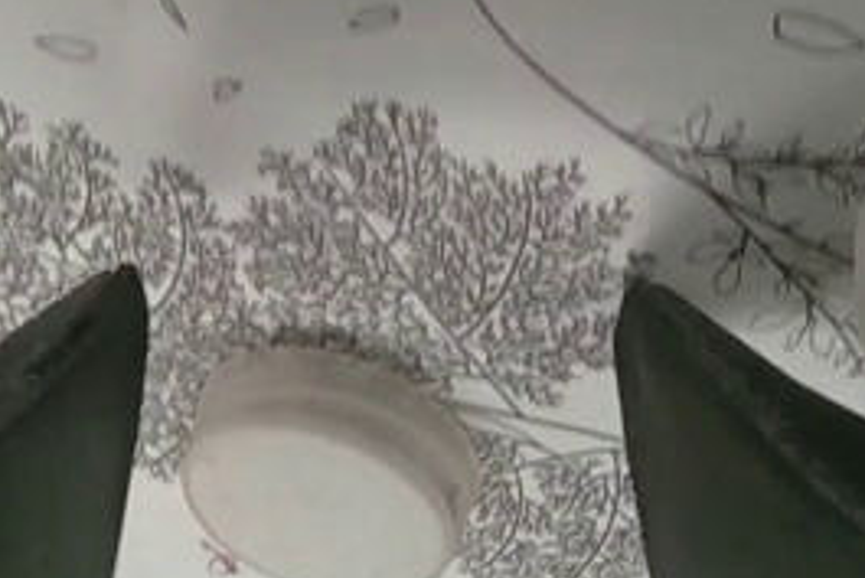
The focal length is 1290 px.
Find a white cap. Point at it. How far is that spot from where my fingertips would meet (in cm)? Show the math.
Where the fingertips would meet: pixel (379, 304), depth ≈ 14.9 cm
White cap: pixel (331, 471), depth ≈ 16.6 cm
Forward = object depth - fingertip depth = 16.6 - 14.9 = 1.7 cm
Right of the fingertips ≈ -0.6 cm
Down from the fingertips ≈ 2.4 cm
Straight-line distance = sqrt(forward^2 + right^2 + down^2) = sqrt(1.7^2 + (-0.6)^2 + 2.4^2) = 3.0 cm
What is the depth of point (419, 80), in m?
0.14
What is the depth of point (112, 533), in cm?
13.3
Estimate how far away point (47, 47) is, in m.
0.15
